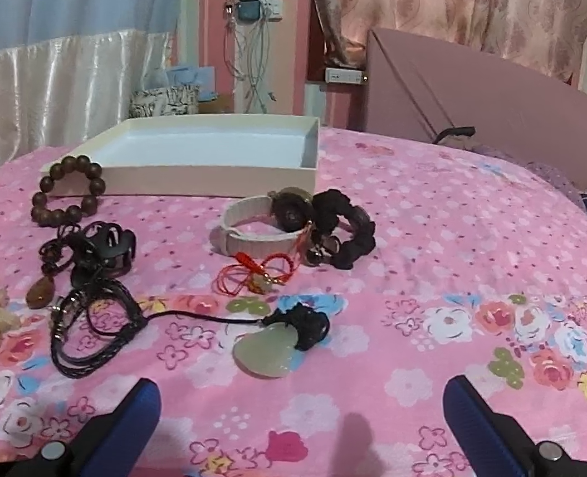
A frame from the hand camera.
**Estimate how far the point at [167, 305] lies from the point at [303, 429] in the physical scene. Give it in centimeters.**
Around 11.7 cm

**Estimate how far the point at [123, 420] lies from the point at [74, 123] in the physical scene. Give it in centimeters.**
Around 88.8 cm

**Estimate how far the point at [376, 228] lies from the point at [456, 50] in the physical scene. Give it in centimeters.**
Around 132.1 cm

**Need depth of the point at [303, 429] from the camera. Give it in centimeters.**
Around 13.7 cm

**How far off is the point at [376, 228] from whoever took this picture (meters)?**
Around 0.301 m

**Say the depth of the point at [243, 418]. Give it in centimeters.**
Around 14.1 cm

